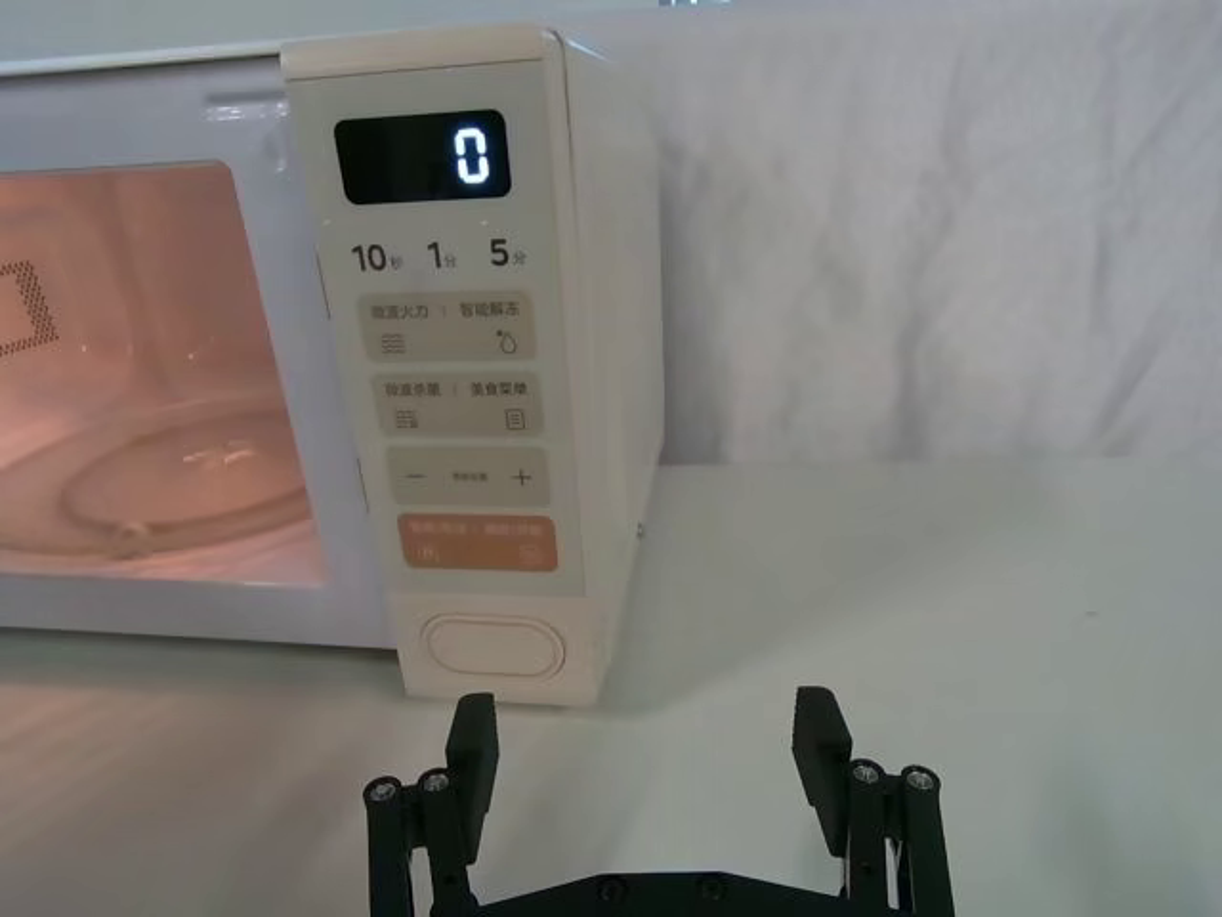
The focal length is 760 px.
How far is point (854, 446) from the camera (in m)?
0.597
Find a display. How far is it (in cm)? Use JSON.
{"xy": [426, 157], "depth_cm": 21.8}
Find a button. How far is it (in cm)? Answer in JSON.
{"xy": [497, 644], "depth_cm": 28.8}
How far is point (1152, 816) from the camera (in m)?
0.252
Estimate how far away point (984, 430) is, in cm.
58.0
